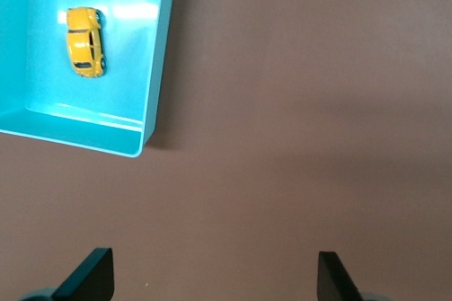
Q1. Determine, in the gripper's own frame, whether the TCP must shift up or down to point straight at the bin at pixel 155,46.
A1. up

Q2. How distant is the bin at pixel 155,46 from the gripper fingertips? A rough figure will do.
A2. 37 cm

